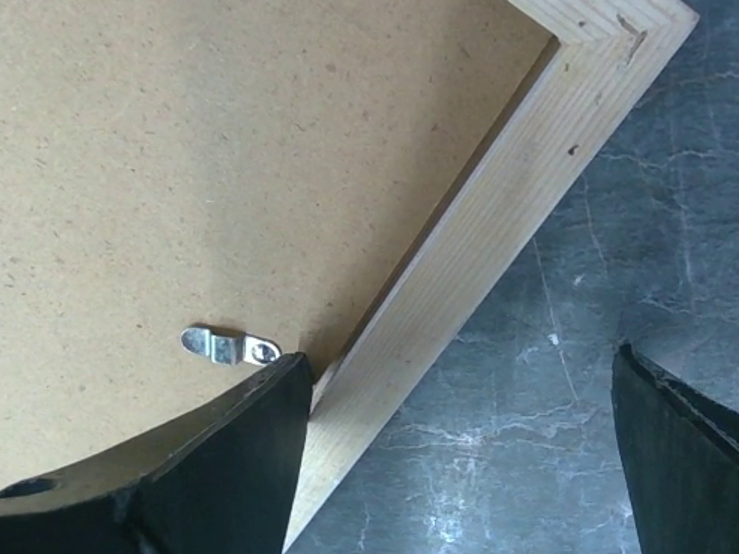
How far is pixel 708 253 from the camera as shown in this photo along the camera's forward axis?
0.130m

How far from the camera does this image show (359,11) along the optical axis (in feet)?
0.385

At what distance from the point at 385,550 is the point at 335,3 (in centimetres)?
15.4

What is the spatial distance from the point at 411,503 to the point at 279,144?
0.110 meters

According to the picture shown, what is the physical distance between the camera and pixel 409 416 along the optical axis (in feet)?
0.559

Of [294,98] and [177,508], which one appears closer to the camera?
[177,508]

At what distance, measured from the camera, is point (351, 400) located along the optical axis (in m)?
0.146

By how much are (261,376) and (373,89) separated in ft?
0.191

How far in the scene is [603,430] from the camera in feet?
0.517

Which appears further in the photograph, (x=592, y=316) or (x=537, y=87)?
(x=592, y=316)

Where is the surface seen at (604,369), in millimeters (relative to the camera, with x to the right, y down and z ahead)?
(57, 22, 149)

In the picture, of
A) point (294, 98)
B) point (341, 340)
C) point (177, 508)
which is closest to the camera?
point (177, 508)

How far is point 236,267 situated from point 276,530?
5.7 cm

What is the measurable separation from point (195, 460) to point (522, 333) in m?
0.085

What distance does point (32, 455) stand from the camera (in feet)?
0.637

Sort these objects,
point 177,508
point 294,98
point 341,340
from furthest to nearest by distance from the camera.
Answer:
point 341,340
point 294,98
point 177,508

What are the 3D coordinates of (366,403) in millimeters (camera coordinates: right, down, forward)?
(0, 28, 146)

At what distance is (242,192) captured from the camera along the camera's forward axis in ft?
0.457

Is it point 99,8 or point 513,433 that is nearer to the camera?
point 99,8

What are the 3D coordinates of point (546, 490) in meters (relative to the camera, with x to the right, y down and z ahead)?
(0.049, 0.059, 0.171)

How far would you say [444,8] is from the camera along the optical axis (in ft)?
0.372

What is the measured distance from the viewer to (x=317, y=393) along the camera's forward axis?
15.2cm

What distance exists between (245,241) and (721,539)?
0.350 ft
